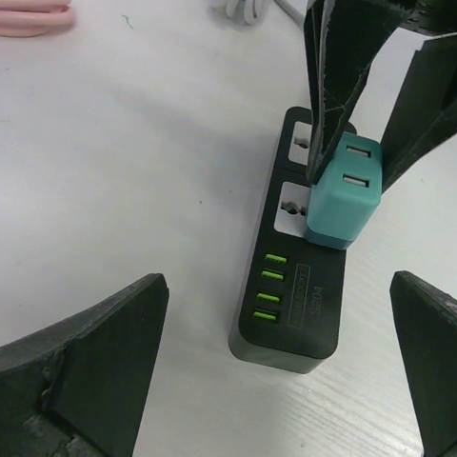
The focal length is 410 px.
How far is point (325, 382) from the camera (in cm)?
21.3
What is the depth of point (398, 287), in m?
0.140
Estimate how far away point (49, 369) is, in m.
0.074
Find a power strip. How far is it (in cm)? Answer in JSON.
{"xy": [285, 332], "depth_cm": 19.0}
